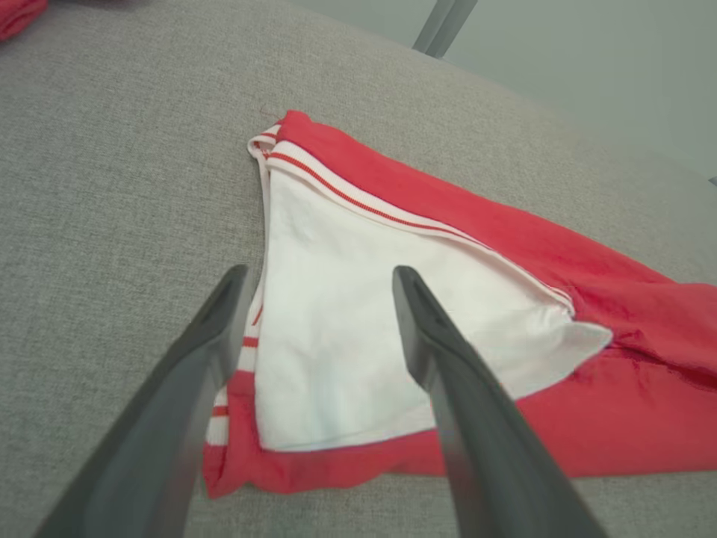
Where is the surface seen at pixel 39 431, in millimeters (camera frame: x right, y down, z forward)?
(-104, 54, 106)

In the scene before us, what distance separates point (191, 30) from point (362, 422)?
0.263 meters

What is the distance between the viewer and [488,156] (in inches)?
11.50

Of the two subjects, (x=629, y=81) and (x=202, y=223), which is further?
(x=629, y=81)

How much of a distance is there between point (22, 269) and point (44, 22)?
165 millimetres

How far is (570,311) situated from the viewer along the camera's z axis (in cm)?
23.0

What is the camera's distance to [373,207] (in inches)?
8.05

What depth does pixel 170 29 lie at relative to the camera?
219 mm

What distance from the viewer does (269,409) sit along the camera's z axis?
0.456 feet

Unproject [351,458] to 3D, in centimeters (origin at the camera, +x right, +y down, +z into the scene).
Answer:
(-0.3, 7.4, 14.6)

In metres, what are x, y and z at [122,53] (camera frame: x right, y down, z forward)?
(-0.137, -0.126, 0.190)

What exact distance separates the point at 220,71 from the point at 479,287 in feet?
0.668

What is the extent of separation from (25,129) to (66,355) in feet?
0.361

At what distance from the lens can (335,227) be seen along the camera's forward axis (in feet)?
0.618

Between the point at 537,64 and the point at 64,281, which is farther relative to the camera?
the point at 537,64

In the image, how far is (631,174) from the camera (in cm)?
40.3

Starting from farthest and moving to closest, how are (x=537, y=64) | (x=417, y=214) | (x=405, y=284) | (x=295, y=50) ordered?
(x=537, y=64)
(x=295, y=50)
(x=417, y=214)
(x=405, y=284)

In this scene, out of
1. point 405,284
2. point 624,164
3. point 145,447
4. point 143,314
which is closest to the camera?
point 145,447

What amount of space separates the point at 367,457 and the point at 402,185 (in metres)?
0.147

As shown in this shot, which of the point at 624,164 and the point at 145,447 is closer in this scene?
the point at 145,447

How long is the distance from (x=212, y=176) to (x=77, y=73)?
9.6 cm

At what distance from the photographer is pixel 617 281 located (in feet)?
0.852

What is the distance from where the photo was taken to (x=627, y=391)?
0.225 meters
